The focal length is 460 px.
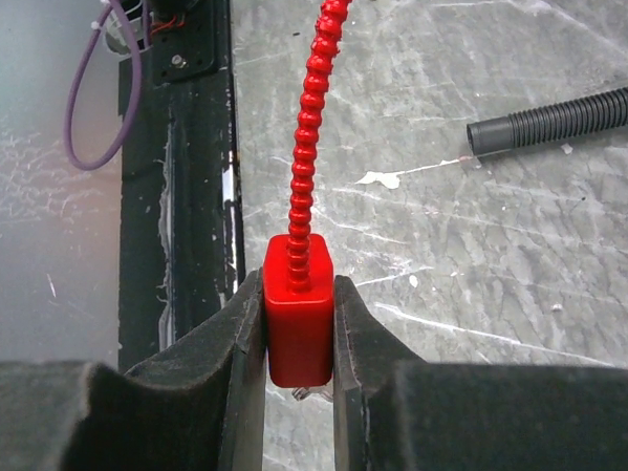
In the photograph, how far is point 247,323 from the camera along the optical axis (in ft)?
0.338

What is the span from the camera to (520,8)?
13.79 inches

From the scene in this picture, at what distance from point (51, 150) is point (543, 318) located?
0.491m

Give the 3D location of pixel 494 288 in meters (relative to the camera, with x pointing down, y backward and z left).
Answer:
(0.037, -0.311, -0.124)

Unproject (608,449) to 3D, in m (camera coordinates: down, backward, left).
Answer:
(0.014, -0.029, -0.019)

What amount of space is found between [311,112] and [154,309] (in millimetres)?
338

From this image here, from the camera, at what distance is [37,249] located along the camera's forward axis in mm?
458

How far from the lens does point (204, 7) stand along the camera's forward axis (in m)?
0.446

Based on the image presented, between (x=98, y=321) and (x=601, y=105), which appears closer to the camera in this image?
(x=601, y=105)

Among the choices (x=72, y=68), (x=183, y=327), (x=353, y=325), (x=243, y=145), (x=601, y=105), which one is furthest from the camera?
(x=72, y=68)

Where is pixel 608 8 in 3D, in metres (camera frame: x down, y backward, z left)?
(-0.168, -0.327, -0.219)

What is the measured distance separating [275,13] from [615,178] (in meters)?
0.325

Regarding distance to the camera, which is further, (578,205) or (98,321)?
(98,321)

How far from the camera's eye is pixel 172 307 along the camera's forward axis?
388 millimetres

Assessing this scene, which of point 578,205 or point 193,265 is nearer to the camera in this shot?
point 578,205

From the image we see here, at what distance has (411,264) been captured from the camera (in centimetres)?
33.3

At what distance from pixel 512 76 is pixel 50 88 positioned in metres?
0.478

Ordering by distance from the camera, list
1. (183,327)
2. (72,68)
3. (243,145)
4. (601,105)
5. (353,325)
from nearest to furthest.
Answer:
(353,325), (601,105), (183,327), (243,145), (72,68)

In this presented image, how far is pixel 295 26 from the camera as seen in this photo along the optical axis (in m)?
0.419

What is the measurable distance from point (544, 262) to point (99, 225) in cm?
38.7

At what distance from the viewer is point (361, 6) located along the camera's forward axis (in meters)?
0.399

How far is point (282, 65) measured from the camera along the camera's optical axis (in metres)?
0.414

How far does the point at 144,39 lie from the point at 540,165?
0.400m
